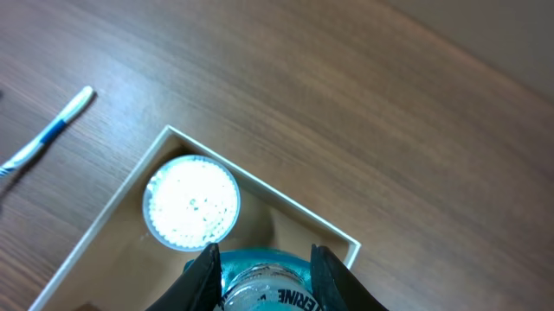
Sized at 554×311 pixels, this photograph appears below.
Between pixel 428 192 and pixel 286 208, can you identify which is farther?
pixel 428 192

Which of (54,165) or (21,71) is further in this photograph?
(21,71)

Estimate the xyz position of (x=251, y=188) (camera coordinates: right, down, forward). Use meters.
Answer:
(-0.026, 0.039, 0.319)

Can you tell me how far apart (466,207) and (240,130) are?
0.302 metres

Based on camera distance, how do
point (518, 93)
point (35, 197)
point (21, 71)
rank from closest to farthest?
point (35, 197)
point (21, 71)
point (518, 93)

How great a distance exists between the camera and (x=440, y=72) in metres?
0.398

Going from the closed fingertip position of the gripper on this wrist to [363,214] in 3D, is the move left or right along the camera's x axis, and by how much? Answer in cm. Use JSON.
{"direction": "right", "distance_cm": 10.7}

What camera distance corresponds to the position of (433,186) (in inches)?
14.00

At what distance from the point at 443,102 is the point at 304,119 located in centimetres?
20.1

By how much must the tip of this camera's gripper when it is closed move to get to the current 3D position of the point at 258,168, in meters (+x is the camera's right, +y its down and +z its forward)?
(-0.019, -0.019, 0.240)

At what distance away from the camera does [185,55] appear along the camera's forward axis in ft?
1.178

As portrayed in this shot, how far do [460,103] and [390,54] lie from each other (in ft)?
0.387

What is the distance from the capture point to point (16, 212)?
29.3cm

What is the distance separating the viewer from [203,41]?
0.366 metres

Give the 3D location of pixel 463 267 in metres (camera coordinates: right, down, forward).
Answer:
(0.228, 0.136, 0.335)

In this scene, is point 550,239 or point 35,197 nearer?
point 35,197

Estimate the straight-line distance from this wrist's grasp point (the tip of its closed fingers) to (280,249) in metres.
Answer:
0.230

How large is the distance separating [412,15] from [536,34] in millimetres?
204

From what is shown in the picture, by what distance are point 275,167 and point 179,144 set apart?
0.115m

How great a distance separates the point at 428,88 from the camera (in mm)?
389

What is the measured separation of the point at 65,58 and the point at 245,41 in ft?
0.729

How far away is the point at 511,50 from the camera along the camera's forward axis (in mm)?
420

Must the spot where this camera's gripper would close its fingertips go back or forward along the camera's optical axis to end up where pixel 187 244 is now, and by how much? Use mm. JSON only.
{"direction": "forward", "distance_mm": 135}

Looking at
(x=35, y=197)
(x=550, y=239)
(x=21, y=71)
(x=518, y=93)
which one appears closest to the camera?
(x=35, y=197)

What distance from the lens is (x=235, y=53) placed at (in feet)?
1.207

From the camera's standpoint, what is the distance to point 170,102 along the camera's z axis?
13.44 inches

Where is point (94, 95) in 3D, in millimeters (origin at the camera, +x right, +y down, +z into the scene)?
(-214, -71, 332)
